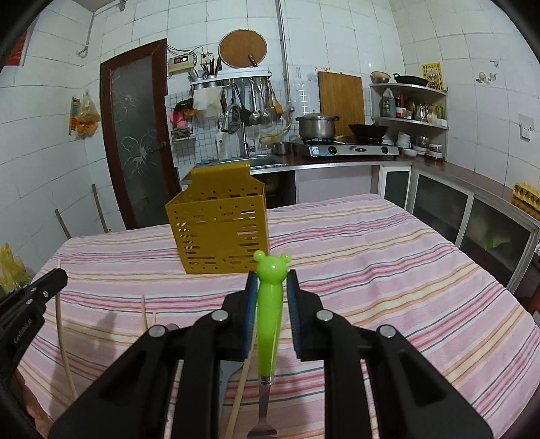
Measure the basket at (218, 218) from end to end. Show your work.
Actual span ≈ 18.3 cm
Edge pixels: (212, 165), (221, 273)
Span in the image = √((221 - 212)² + (273 - 165)²) = 108 px
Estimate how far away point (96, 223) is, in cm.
137.9
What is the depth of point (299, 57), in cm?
127.7
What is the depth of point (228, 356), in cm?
6.1
